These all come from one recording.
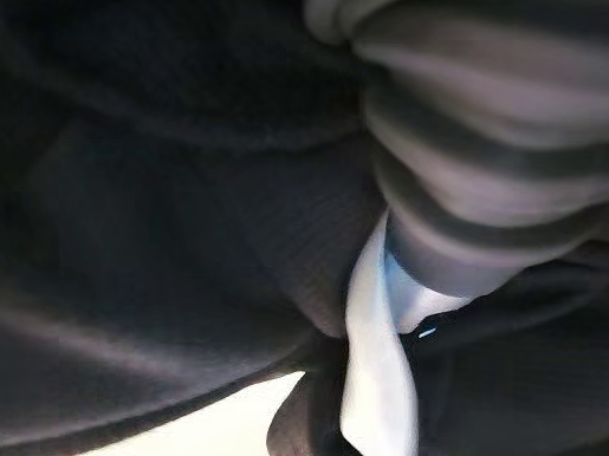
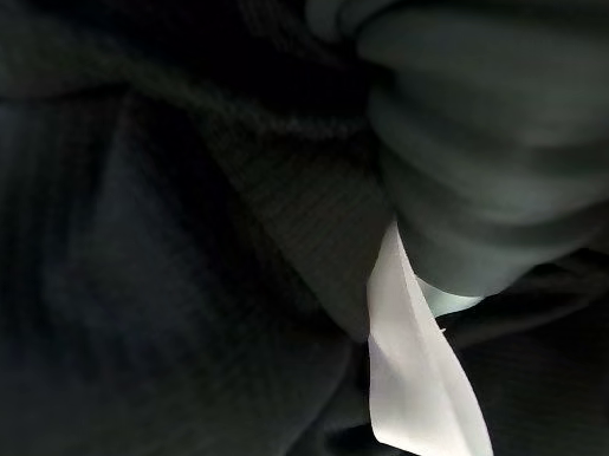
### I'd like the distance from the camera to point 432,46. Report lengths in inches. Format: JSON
{"answer_in": 2.7}

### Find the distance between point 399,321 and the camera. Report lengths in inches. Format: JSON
{"answer_in": 3.0}

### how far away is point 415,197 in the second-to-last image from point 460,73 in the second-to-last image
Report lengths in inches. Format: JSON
{"answer_in": 0.9}

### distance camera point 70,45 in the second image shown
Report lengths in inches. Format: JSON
{"answer_in": 3.1}

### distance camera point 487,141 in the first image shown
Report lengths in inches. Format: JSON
{"answer_in": 2.1}

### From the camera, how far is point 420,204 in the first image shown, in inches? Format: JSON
{"answer_in": 2.6}

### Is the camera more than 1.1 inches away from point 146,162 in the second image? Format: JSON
{"answer": true}

